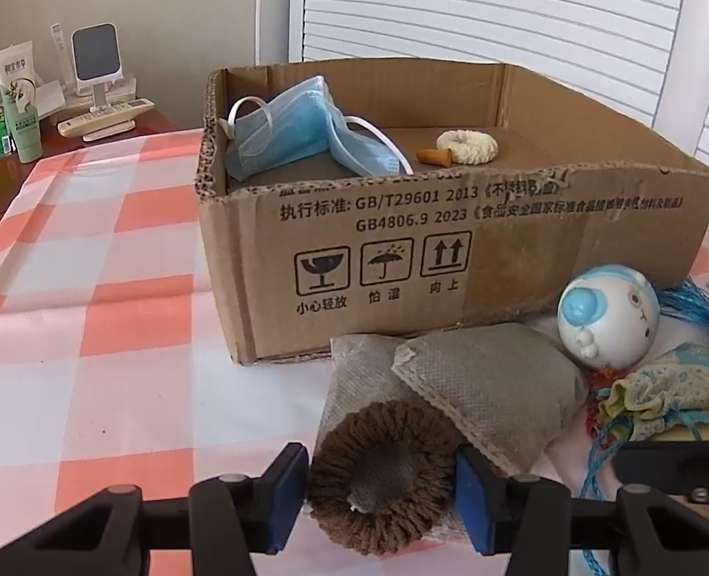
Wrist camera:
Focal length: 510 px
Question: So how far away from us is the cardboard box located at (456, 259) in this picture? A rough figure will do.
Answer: About 8in from the camera.

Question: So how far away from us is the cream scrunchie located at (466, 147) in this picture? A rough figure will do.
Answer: About 13in from the camera.

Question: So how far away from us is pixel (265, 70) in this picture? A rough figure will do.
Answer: About 14in from the camera.

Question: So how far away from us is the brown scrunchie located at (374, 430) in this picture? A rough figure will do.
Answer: About 5in from the camera.

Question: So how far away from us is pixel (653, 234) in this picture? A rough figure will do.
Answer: About 8in from the camera.

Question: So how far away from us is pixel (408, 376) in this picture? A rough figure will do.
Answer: About 6in from the camera.

